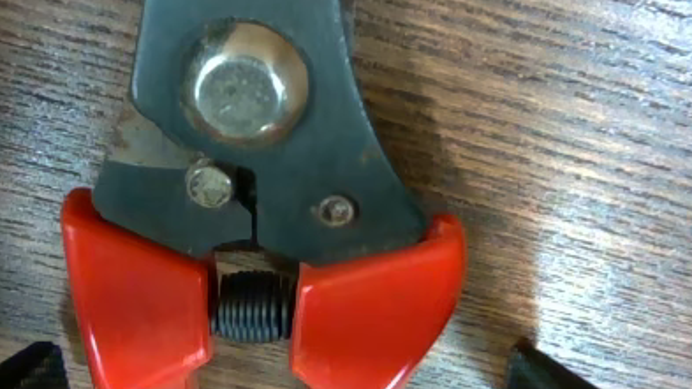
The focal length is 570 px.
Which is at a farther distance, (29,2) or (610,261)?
(610,261)

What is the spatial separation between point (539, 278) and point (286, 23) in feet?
0.19

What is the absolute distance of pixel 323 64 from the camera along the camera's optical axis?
6.1 cm

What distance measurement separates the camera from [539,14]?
0.07m

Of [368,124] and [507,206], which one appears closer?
[368,124]

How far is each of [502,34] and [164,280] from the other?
0.170 ft

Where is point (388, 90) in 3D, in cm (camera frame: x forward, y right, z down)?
(7.4, 0.5, -1.3)

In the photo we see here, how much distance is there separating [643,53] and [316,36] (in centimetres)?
4.2

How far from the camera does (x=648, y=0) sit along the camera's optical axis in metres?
0.07

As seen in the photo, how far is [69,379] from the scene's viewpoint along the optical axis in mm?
101

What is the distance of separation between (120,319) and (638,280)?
76 mm

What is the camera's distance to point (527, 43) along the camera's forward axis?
72mm

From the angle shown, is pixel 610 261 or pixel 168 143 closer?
pixel 168 143

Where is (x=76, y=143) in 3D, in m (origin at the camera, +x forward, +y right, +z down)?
(0.076, -0.038, -0.007)

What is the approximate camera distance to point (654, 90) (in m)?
0.08

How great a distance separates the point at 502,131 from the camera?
0.08 m

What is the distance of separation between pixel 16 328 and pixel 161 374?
0.04 metres

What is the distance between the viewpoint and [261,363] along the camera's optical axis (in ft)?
0.33

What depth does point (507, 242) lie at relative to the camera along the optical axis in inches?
3.46

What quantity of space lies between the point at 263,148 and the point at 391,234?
1.9 cm

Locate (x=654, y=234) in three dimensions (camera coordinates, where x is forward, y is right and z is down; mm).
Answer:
(88, 45, 6)
